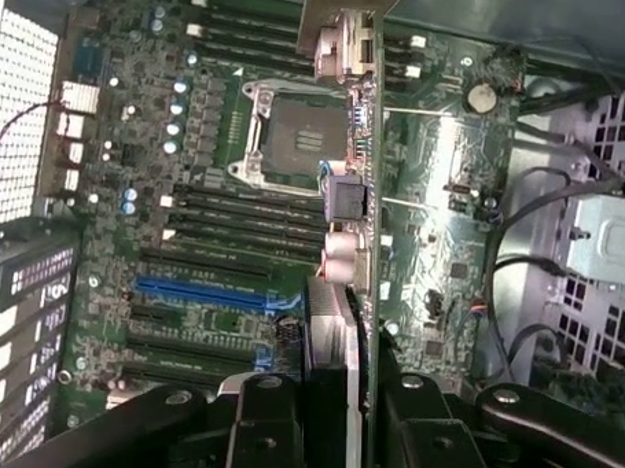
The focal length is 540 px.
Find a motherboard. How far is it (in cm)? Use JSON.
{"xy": [209, 137], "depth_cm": 36.9}
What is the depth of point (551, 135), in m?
0.394
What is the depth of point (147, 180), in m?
0.368
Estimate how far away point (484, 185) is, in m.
0.379
